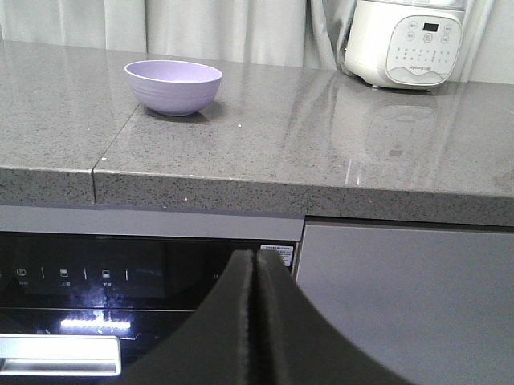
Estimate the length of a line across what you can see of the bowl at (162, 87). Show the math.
Real size ~ 11.6 cm
Opposite edges: (130, 85), (217, 91)
Apparent size = sqrt((217 - 130)**2 + (91 - 85)**2) = 87 px
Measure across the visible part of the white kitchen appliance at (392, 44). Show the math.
Real size ~ 23.1 cm
Opposite edges: (347, 44), (459, 44)
Apparent size = 459 - 347 = 112 px
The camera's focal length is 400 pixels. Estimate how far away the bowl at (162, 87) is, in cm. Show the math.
Depth = focal length * real size / apparent size = 400 * 11.6 / 87 = 53.3 cm
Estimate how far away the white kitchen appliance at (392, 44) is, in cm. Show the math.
Depth = focal length * real size / apparent size = 400 * 23.1 / 112 = 82.5 cm
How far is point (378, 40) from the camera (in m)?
0.808
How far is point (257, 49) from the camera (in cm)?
99.5
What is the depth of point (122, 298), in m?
0.498
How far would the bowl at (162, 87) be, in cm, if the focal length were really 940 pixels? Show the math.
Depth = focal length * real size / apparent size = 940 * 11.6 / 87 = 125.3 cm
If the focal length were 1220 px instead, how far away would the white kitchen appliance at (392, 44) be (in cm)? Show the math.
Depth = focal length * real size / apparent size = 1220 * 23.1 / 112 = 251.6 cm
